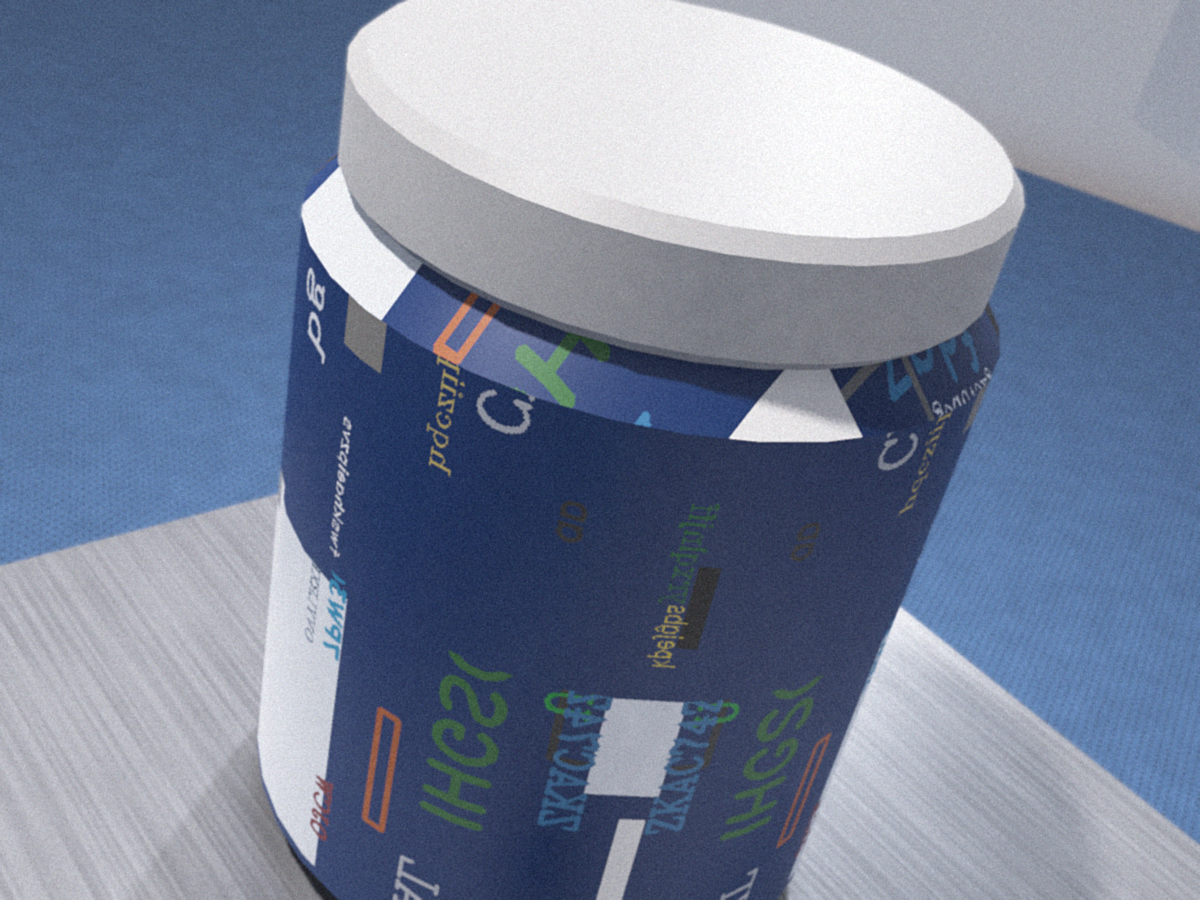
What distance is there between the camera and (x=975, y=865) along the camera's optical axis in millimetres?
224

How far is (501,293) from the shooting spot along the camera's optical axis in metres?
0.14

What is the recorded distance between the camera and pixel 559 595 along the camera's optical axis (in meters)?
0.15

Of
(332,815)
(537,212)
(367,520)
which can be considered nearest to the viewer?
(537,212)

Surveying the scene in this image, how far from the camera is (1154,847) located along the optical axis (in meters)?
0.23

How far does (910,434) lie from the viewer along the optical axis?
0.15 meters

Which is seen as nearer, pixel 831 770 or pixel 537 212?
pixel 537 212

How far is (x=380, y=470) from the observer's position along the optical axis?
15.3 centimetres

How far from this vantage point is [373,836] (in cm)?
17.9

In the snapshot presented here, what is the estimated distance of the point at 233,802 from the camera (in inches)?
8.12

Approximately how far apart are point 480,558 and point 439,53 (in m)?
0.06

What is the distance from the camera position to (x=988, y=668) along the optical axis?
7.811 feet

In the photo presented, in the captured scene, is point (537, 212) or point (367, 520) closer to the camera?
point (537, 212)

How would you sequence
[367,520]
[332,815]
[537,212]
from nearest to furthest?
1. [537,212]
2. [367,520]
3. [332,815]

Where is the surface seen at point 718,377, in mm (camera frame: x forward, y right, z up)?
(140, 12, 7)

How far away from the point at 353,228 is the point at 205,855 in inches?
3.80

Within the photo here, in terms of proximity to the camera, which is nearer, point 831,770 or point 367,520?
point 367,520

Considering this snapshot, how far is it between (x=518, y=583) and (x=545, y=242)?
38 millimetres

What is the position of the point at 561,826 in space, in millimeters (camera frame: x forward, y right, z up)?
(168, -5, -45)

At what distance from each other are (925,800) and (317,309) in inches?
5.41

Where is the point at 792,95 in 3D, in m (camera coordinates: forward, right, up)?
(0.169, 0.023, 0.043)

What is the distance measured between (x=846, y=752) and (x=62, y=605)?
13.4 cm

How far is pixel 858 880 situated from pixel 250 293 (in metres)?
2.89
